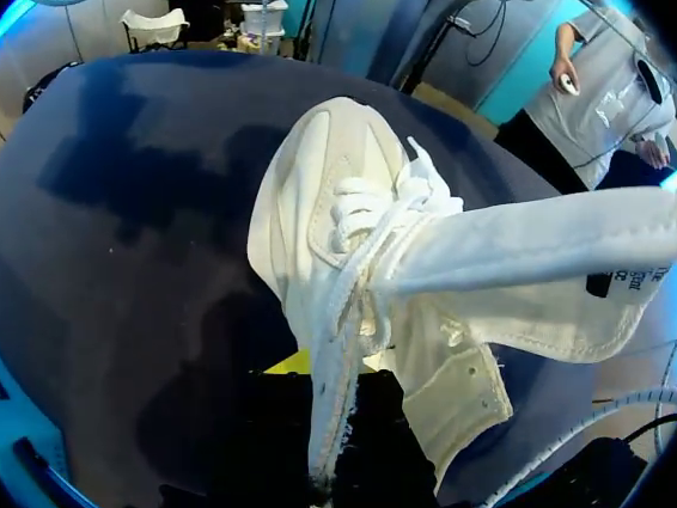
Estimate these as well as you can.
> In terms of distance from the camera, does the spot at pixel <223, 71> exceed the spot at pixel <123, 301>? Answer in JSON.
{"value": true}
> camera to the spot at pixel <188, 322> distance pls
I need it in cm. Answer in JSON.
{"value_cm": 19.1}
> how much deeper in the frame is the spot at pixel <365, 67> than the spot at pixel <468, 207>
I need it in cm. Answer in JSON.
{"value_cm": 24.8}
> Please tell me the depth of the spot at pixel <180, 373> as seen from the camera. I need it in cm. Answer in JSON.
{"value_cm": 17.4}
